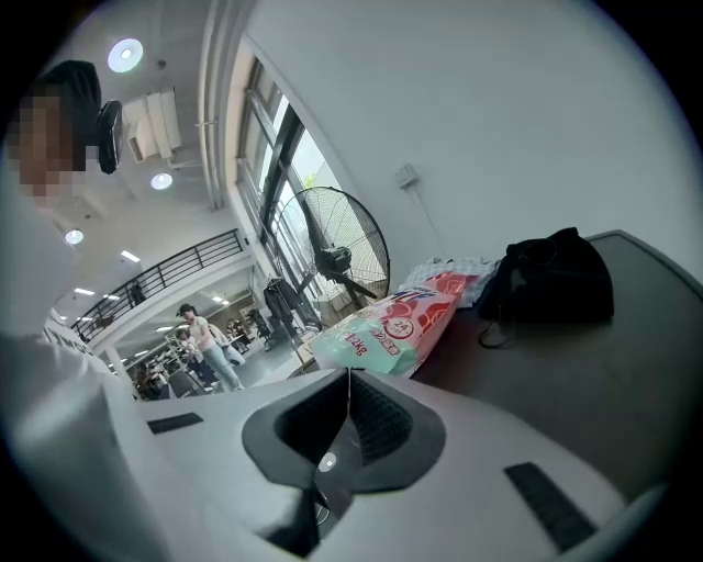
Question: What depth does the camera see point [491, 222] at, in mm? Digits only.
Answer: 488

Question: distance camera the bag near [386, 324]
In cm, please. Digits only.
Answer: 18.0

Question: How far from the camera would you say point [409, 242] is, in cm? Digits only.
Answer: 80.2

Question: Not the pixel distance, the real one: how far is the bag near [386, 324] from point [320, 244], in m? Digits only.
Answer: 0.726

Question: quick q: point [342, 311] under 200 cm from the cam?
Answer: Yes

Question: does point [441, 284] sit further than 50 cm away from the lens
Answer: No

